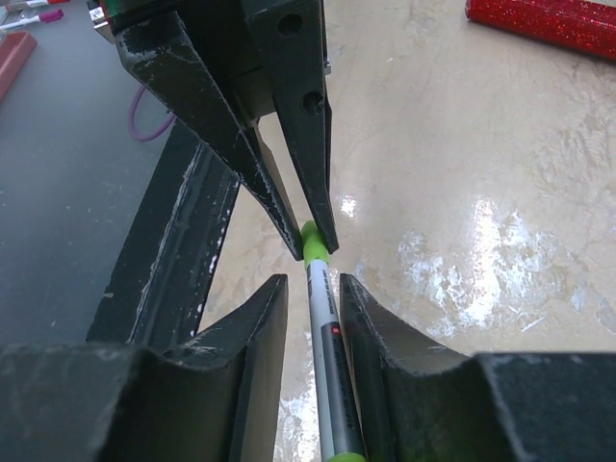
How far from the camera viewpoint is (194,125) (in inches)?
5.35

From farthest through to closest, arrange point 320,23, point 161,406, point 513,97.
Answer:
point 513,97 → point 320,23 → point 161,406

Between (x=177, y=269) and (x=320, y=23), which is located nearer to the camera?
(x=320, y=23)

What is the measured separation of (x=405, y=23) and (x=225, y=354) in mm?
486

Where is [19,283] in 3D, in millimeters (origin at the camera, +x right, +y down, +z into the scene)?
(-327, 51, 413)

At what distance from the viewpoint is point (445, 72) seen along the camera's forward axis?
1.325ft

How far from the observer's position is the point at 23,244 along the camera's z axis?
0.436 m

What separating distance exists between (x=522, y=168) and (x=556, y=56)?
141 mm

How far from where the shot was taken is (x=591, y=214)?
0.306m

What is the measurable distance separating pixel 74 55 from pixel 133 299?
1.465 ft

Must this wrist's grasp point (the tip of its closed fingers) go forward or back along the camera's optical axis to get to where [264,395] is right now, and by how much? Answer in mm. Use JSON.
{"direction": "back", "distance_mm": 63}

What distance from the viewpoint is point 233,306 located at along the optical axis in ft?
1.143

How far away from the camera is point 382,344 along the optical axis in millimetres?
81

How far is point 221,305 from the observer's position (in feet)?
1.152

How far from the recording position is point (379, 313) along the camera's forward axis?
10.3 centimetres

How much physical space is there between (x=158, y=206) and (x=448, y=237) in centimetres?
29.9

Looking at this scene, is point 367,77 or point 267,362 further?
point 367,77

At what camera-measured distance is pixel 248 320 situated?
9.6cm

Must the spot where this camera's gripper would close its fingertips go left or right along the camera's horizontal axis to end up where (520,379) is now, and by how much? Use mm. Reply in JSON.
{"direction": "right", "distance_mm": 19}

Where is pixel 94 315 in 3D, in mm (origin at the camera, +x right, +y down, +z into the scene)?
(-218, 77, 371)

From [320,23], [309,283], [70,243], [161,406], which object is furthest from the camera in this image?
[70,243]

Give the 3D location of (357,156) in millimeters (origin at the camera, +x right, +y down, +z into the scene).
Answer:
(43, -82, 385)

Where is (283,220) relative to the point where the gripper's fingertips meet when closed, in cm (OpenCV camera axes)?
(-1.3, -2.5, 2.5)

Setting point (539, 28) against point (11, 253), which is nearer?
point (539, 28)

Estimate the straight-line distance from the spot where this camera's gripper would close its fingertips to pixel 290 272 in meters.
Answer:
0.200

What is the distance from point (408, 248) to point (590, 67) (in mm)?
257

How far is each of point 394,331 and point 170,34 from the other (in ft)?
0.333
